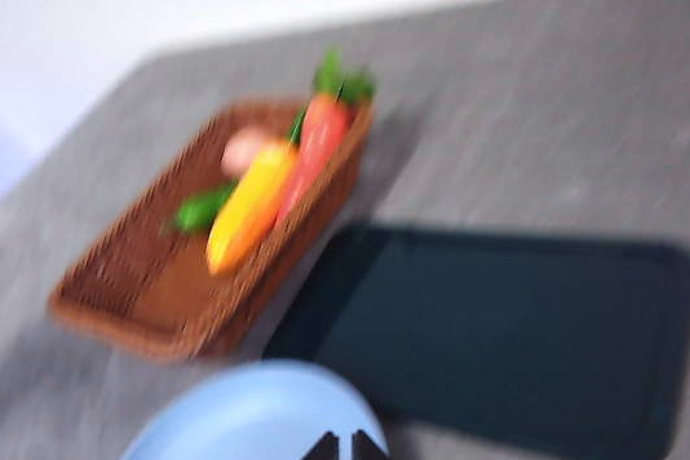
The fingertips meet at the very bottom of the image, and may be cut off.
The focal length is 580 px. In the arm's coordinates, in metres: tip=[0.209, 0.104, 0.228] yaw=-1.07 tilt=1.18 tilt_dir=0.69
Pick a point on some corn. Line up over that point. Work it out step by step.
Corn: at (251, 206)
Going straight down, the gripper lands: below the image
Error right in the image ≈ -0.142 m
Error up in the image ≈ 0.331 m
Image right, in the arm's axes = (cos(yaw), sin(yaw)) = (cos(-1.07), sin(-1.07)) = (0.480, -0.877)
Image up, in the arm's axes = (-sin(yaw), cos(yaw)) = (0.877, 0.480)
Move = error right × image right + error up × image up = -0.142 × (0.480, -0.877) + 0.331 × (0.877, 0.480) = (0.222, 0.283) m
Target = tip + move = (0.209, 0.104) + (0.222, 0.283) = (0.431, 0.387) m
Length of the move = √(0.222² + 0.283²) = 0.360 m
Already lined up (within 0.02 m)? 0.360 ≥ 0.02, so no
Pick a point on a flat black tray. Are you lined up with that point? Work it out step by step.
Flat black tray: at (500, 336)
Going straight down, the gripper lands: below the image
Error right in the image ≈ 0.023 m
Error up in the image ≈ 0.182 m
Image right, in the arm's axes = (cos(yaw), sin(yaw)) = (cos(-1.07), sin(-1.07)) = (0.480, -0.877)
Image up, in the arm's axes = (-sin(yaw), cos(yaw)) = (0.877, 0.480)
Move = error right × image right + error up × image up = 0.023 × (0.480, -0.877) + 0.182 × (0.877, 0.480) = (0.171, 0.067) m
Target = tip + move = (0.209, 0.104) + (0.171, 0.067) = (0.380, 0.171) m
Length of the move = √(0.171² + 0.067²) = 0.184 m
Lined up (within 0.02 m)? 0.184 ≥ 0.02, so no
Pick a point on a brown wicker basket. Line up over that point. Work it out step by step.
Brown wicker basket: at (140, 291)
Going straight down, the gripper lands: below the image
Error right in the image ≈ -0.275 m
Error up in the image ≈ 0.315 m
Image right, in the arm's axes = (cos(yaw), sin(yaw)) = (cos(-1.07), sin(-1.07)) = (0.480, -0.877)
Image up, in the arm's axes = (-sin(yaw), cos(yaw)) = (0.877, 0.480)
Move = error right × image right + error up × image up = -0.275 × (0.480, -0.877) + 0.315 × (0.877, 0.480) = (0.144, 0.392) m
Target = tip + move = (0.209, 0.104) + (0.144, 0.392) = (0.353, 0.496) m
Length of the move = √(0.144² + 0.392²) = 0.418 m
Already lined up (within 0.02 m)? 0.418 ≥ 0.02, so no
